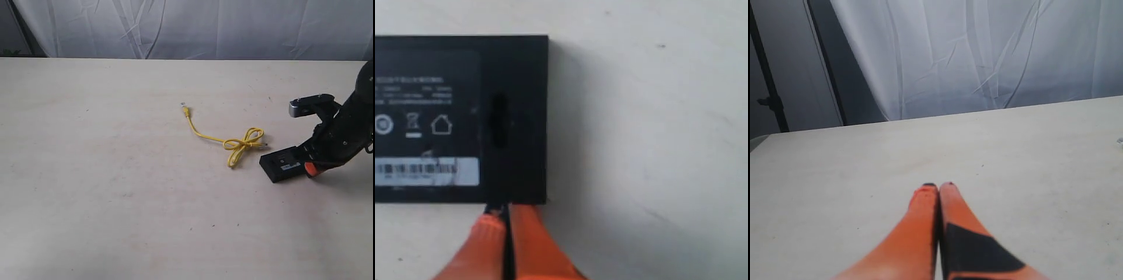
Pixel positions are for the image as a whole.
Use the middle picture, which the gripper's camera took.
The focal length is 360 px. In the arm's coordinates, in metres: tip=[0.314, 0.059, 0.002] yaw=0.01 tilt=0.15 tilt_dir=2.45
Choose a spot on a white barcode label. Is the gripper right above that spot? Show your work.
White barcode label: at (415, 172)
Where the gripper would land: (514, 202)
Offset right in the picture ≈ -0.030 m
Offset up in the picture ≈ 0.018 m
Picture right, in the arm's axes = (cos(yaw), sin(yaw)) = (cos(0.01), sin(0.01)) = (1.000, 0.010)
Picture up, in the arm's axes = (-sin(yaw), cos(yaw)) = (-0.010, 1.000)
Move = offset right · picture right + offset up · picture up = -0.030 · (1.000, 0.010) + 0.018 · (-0.010, 1.000) = (-0.030, 0.018) m
New position = tip + move = (0.314, 0.059) + (-0.030, 0.018) = (0.284, 0.077) m
Length of the move = √((-0.030)² + 0.018²) = 0.035 m
Lined up (within 0.02 m)? 0.035 ≥ 0.02, so no
